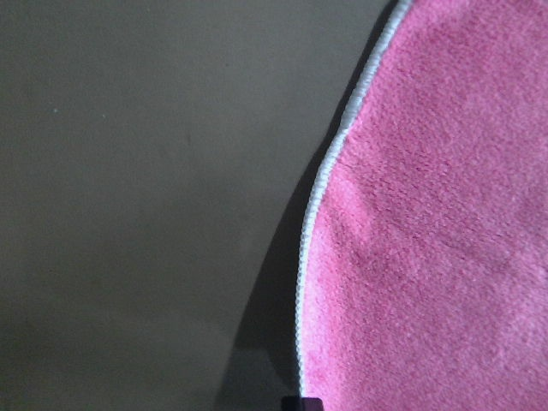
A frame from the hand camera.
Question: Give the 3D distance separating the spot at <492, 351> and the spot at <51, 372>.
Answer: 0.221 metres

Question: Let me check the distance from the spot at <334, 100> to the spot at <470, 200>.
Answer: 0.087 metres

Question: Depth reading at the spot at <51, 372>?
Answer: 0.185 metres

